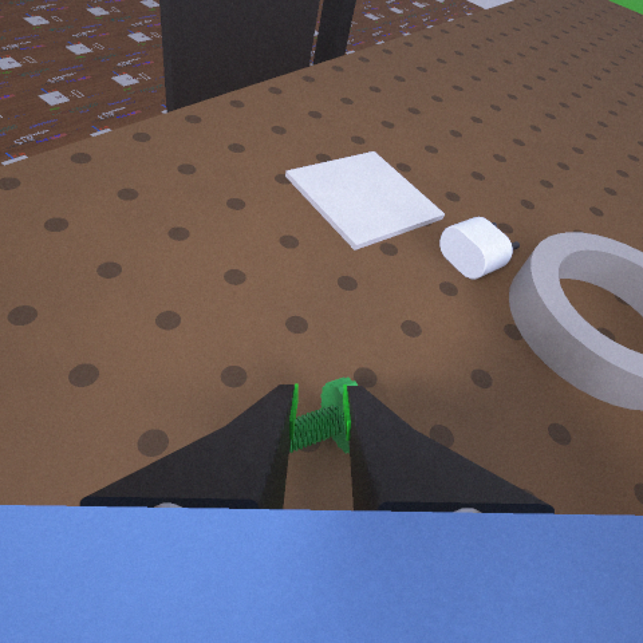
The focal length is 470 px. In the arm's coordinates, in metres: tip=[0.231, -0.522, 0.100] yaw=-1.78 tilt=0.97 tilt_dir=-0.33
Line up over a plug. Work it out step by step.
Plug: pixel (476, 247)
Where the gripper would land if it went straight down: (292, 470)
Error right in the picture ≈ 0.092 m
Error up in the picture ≈ 0.127 m
Picture right, in the arm's axes = (cos(yaw), sin(yaw)) = (cos(-1.78), sin(-1.78)) = (-0.208, -0.978)
Picture up, in the arm's axes = (-sin(yaw), cos(yaw)) = (0.978, -0.208)
Move = error right · picture right + error up · picture up = 0.092 · (-0.208, -0.978) + 0.127 · (0.978, -0.208) = (0.105, -0.116) m
New position = tip + move = (0.231, -0.522) + (0.105, -0.116) = (0.336, -0.638) m
Length of the move = √(0.105² + (-0.116)²) = 0.156 m
Lined up before moving (within 0.02 m)? 0.156 ≥ 0.02, so no
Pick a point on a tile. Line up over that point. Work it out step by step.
Tile: pixel (363, 198)
Where the gripper would land if it went straight down: (292, 470)
Error right in the picture ≈ 0.035 m
Error up in the picture ≈ 0.177 m
Picture right, in the arm's axes = (cos(yaw), sin(yaw)) = (cos(-1.78), sin(-1.78)) = (-0.208, -0.978)
Picture up, in the arm's axes = (-sin(yaw), cos(yaw)) = (0.978, -0.208)
Move = error right · picture right + error up · picture up = 0.035 · (-0.208, -0.978) + 0.177 · (0.978, -0.208) = (0.166, -0.071) m
New position = tip + move = (0.231, -0.522) + (0.166, -0.071) = (0.397, -0.593) m
Length of the move = √(0.166² + (-0.071)²) = 0.181 m
Lined up before moving (within 0.02 m)? 0.181 ≥ 0.02, so no
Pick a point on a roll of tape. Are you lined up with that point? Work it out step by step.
Roll of tape: pixel (596, 352)
Where the gripper would land if it went straight down: (292, 470)
Error right in the picture ≈ 0.137 m
Error up in the picture ≈ 0.060 m
Picture right, in the arm's axes = (cos(yaw), sin(yaw)) = (cos(-1.78), sin(-1.78)) = (-0.208, -0.978)
Picture up, in the arm's axes = (-sin(yaw), cos(yaw)) = (0.978, -0.208)
Move = error right · picture right + error up · picture up = 0.137 · (-0.208, -0.978) + 0.060 · (0.978, -0.208) = (0.030, -0.146) m
New position = tip + move = (0.231, -0.522) + (0.030, -0.146) = (0.261, -0.668) m
Length of the move = √(0.030² + (-0.146)²) = 0.149 m
Lined up (within 0.02 m)? 0.149 ≥ 0.02, so no
